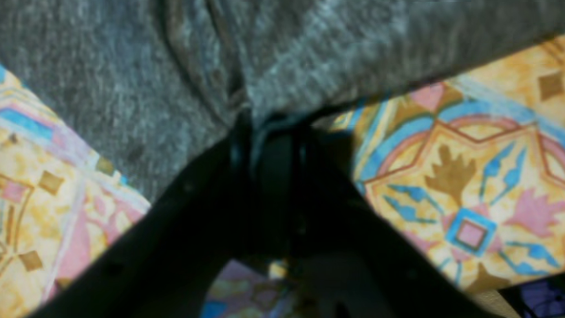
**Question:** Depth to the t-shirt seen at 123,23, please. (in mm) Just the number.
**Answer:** 107

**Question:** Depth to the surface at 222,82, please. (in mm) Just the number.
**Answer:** 110

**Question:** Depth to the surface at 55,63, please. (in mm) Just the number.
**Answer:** 110

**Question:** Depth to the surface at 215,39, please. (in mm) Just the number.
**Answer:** 108

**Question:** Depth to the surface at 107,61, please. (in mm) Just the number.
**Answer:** 109

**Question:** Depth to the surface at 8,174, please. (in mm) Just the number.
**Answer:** 127

